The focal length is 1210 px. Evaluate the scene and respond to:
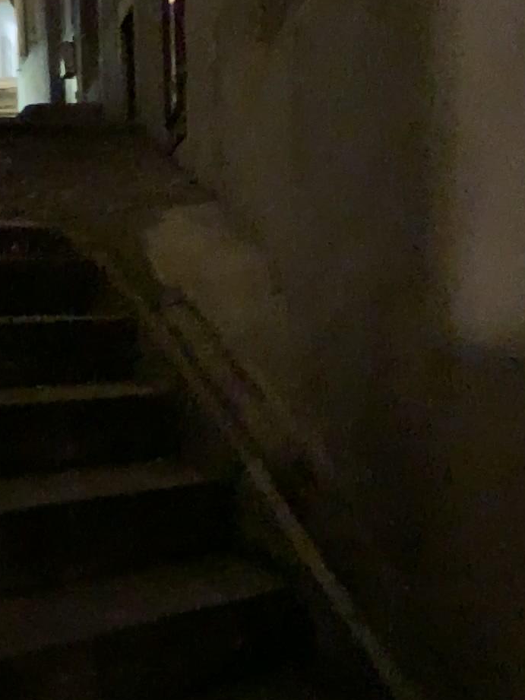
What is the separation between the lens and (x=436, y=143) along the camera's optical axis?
228 centimetres

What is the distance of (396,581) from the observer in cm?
248

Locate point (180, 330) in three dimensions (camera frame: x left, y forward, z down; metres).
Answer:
(0.23, 3.37, -0.05)

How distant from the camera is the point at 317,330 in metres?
3.10

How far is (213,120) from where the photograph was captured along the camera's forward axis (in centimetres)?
453

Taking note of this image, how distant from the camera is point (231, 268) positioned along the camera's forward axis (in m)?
3.73

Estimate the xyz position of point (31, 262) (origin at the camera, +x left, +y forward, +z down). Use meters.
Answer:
(0.70, 3.69, -0.27)

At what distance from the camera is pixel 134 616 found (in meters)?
2.31

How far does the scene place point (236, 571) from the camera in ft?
8.71

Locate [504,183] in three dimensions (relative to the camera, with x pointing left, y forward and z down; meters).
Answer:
(-0.43, 2.20, -0.30)

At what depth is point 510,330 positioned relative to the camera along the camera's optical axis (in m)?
2.18

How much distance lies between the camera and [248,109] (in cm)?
403
